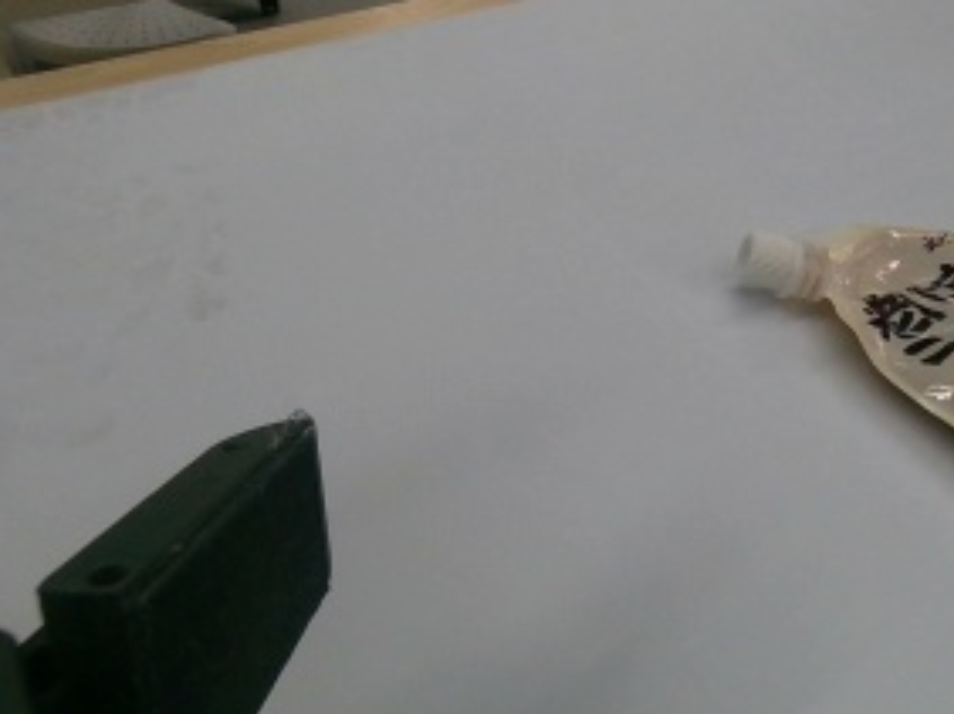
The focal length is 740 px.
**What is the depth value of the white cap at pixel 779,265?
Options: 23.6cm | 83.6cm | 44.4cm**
23.6cm

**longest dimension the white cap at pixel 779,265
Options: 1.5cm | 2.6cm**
2.6cm

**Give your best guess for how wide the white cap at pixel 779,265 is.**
1.7cm.

